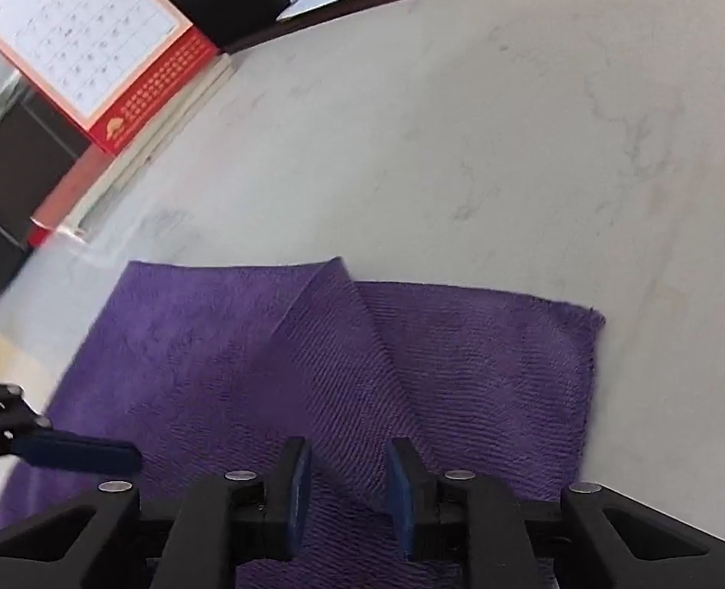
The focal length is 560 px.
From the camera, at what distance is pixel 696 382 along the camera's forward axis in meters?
0.145

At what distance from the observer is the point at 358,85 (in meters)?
0.398

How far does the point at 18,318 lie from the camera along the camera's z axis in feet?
1.823

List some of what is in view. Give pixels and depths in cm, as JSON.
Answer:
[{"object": "towel", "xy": [490, 382], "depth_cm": 18.5}]

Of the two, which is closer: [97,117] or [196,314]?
[196,314]

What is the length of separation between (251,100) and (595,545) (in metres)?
0.515

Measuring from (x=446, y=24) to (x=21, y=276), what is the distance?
1.981 ft

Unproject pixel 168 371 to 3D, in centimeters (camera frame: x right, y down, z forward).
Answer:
(-10.6, 4.2, 29.7)

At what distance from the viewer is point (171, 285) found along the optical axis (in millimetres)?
356

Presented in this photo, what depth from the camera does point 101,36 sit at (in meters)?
0.528

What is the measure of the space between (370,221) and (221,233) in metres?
0.132

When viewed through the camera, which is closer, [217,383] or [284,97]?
[217,383]

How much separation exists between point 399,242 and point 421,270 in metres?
0.025

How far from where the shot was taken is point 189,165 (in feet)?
1.646

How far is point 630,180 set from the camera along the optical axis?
8.03 inches

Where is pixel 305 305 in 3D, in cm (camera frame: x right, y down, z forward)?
(-2.5, 0.5, 25.4)

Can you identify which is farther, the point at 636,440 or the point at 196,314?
the point at 196,314

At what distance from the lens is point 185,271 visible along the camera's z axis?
357 mm
